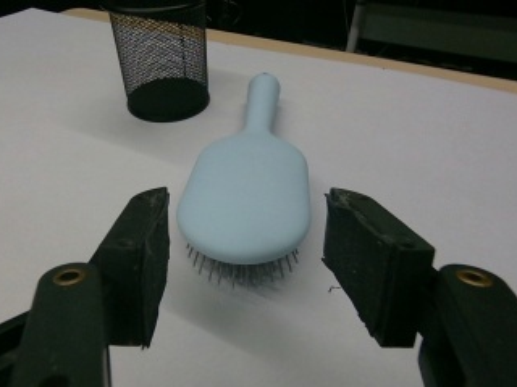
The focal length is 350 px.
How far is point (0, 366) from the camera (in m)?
0.060
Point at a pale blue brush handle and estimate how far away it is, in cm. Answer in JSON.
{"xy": [264, 84], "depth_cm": 31.1}
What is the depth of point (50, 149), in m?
0.299
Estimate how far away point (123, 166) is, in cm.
27.9
